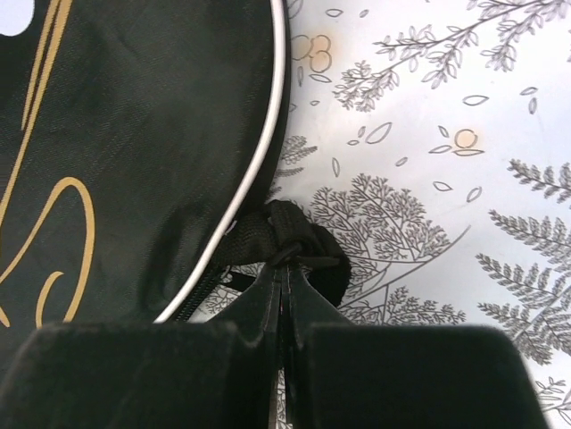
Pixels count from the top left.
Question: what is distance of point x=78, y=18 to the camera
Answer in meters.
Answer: 0.135 meters

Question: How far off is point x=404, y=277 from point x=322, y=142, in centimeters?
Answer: 6.5 centimeters

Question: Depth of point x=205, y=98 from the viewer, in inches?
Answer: 5.3 inches

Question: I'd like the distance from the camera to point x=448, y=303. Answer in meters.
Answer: 0.144 meters

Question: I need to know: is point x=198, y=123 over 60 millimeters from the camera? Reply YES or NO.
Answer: YES

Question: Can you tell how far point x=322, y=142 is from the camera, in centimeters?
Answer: 14.0 centimeters

